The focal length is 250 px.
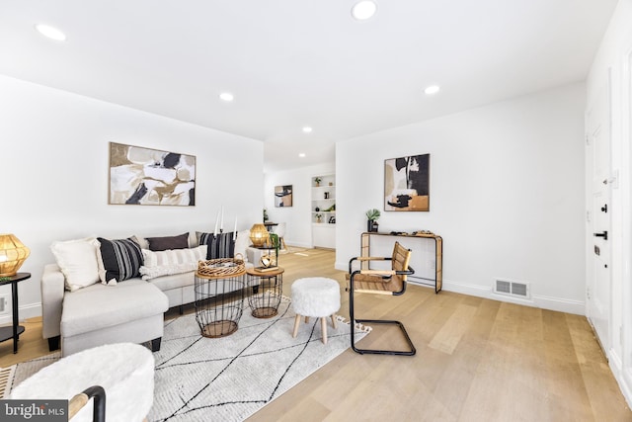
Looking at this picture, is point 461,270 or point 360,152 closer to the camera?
point 461,270

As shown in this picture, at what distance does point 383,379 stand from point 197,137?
3929 millimetres

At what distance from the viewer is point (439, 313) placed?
2.79 metres

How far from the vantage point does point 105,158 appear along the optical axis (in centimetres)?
312

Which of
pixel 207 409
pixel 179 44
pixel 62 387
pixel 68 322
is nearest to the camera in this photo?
pixel 62 387

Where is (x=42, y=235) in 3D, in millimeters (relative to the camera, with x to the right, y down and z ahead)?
(-2975, 269, 2758)

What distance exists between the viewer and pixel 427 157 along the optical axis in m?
3.74

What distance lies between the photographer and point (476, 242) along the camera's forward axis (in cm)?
336

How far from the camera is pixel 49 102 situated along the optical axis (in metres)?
2.78

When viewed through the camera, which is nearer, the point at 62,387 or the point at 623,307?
the point at 62,387

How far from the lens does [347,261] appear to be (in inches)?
186

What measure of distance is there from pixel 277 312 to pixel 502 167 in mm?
3233

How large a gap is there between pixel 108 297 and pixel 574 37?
4.24 m

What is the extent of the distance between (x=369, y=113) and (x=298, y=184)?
448 centimetres

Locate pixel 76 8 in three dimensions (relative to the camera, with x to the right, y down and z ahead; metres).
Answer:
(-1.59, -1.35, 1.69)

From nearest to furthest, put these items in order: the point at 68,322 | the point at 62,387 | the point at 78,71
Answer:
the point at 62,387
the point at 68,322
the point at 78,71

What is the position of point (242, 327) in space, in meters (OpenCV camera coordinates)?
(-0.71, 1.12, 2.44)

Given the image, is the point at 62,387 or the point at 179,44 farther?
the point at 179,44

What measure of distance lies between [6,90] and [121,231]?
5.79 feet

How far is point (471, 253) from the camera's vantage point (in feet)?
11.2

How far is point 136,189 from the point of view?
3.35 m

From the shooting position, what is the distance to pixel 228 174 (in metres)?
4.31

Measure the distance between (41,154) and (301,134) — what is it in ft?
10.8
